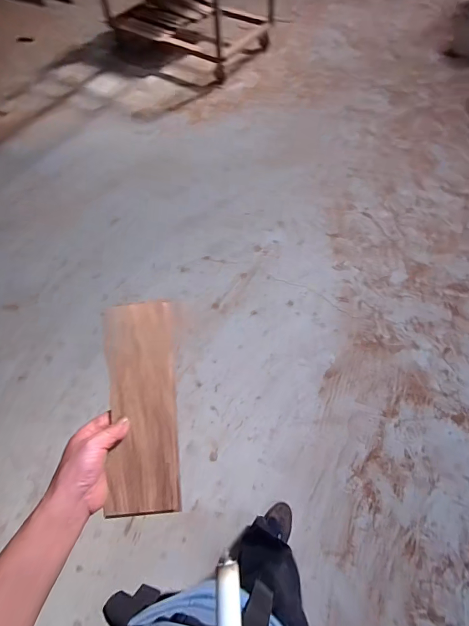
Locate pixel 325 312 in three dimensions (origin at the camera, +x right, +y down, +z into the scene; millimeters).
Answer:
(423, -1, 1605)

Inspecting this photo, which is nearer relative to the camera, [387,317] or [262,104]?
[387,317]

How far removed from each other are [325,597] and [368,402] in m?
0.664

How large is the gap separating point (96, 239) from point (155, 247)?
0.320 metres

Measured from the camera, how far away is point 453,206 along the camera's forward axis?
188.9cm

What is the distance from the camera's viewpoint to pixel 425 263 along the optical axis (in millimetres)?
1671

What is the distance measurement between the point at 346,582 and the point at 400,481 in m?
0.383

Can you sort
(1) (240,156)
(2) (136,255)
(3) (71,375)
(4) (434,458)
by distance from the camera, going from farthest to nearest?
(1) (240,156) → (2) (136,255) → (3) (71,375) → (4) (434,458)

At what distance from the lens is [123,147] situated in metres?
2.170

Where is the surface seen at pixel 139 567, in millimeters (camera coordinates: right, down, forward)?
(-313, 835, 1136)

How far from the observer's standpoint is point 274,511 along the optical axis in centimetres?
117.2

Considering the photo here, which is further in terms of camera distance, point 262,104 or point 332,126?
point 262,104

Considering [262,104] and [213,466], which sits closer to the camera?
[213,466]

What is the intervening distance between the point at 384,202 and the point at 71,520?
79.95 inches

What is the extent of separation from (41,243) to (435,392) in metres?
2.034

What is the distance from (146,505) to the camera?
44.0 centimetres

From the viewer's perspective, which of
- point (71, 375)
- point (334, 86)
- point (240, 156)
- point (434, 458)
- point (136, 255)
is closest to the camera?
point (434, 458)

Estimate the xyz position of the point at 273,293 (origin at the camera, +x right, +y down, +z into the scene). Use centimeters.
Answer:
(19.1, -9.6, 168.2)

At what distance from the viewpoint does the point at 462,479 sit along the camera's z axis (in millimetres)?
1256

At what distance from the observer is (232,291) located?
170.0 cm

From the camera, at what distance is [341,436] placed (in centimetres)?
134.7

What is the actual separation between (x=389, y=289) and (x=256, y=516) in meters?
1.149

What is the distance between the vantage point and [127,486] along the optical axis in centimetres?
44.6
